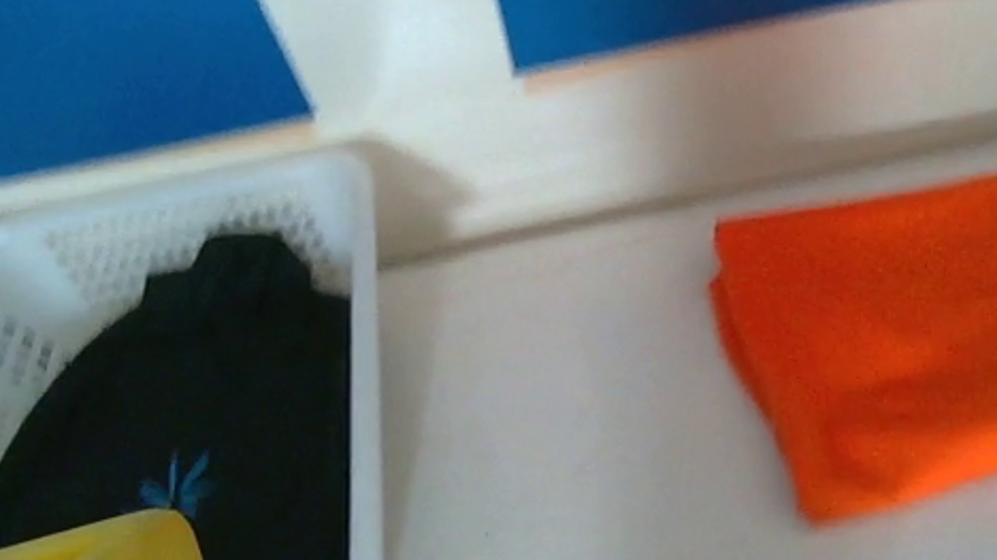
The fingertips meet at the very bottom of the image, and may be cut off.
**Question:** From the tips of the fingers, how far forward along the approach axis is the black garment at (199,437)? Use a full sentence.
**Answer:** Ignoring sideways offset, the black garment at (199,437) is ahead of the fingertips along the gripper's axis by 29.0cm.

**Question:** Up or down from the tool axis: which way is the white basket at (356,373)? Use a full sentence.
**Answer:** For pointing at the white basket at (356,373), the required vertical shift in the tool frame is down.

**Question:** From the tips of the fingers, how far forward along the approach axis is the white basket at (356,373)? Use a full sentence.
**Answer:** Ignoring sideways offset, the white basket at (356,373) is ahead of the fingertips along the gripper's axis by 27.6cm.

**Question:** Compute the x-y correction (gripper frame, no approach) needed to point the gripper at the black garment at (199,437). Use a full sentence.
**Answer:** Aligning the claw with the black garment at (199,437) in the gripper's own frame takes 22.2cm to the left and 21.9cm down.

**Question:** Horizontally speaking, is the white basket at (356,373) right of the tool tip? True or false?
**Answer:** false

